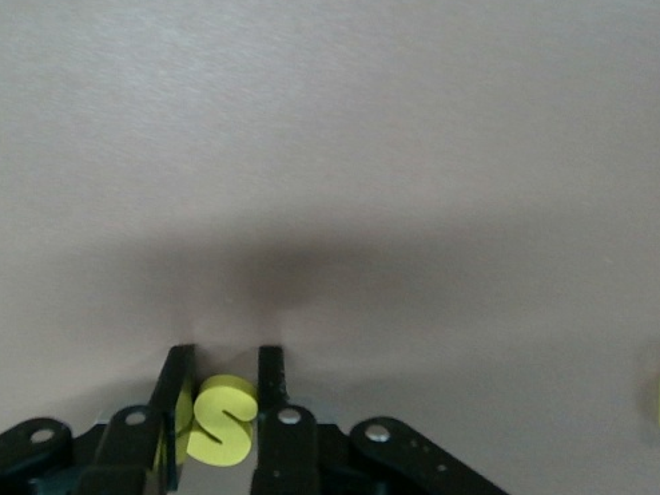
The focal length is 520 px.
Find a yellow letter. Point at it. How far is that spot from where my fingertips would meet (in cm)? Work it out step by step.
Where the fingertips would meet: at (224, 377), depth ~ 16.4 cm
Yellow letter: at (227, 406), depth ~ 14.9 cm
Ahead = object depth - fingertip depth = 14.9 - 16.4 = -1.5 cm
Right of the fingertips ~ 0.2 cm
Down from the fingertips ~ 0.3 cm
Total distance = sqrt(ahead**2 + right**2 + down**2) = sqrt((-1.5)**2 + 0.2**2 + 0.3**2) = 1.5 cm
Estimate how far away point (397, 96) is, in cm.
15.2
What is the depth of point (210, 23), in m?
0.151
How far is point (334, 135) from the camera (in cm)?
15.2
